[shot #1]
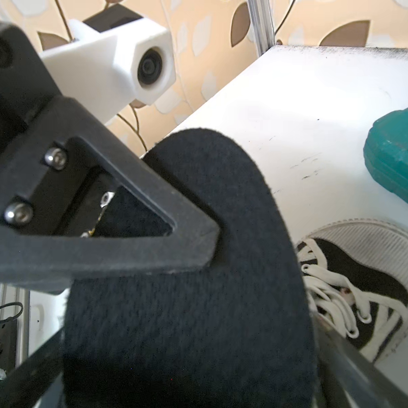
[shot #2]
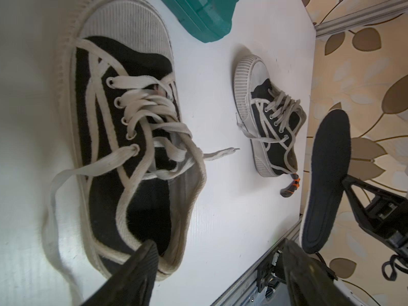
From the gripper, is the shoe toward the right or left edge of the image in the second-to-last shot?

Right

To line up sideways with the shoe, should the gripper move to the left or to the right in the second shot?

Right

